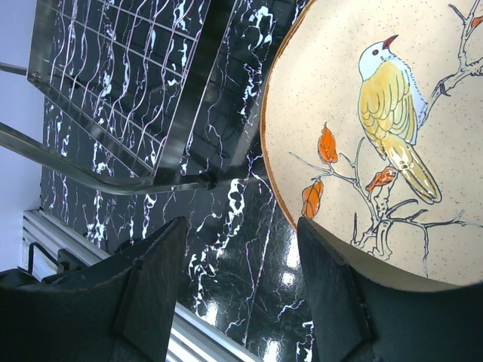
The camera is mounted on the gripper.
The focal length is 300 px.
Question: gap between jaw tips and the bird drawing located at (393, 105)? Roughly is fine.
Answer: roughly 0.12 m

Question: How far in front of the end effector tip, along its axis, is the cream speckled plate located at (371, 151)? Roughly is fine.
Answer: roughly 0.06 m

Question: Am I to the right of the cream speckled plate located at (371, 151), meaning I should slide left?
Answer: no

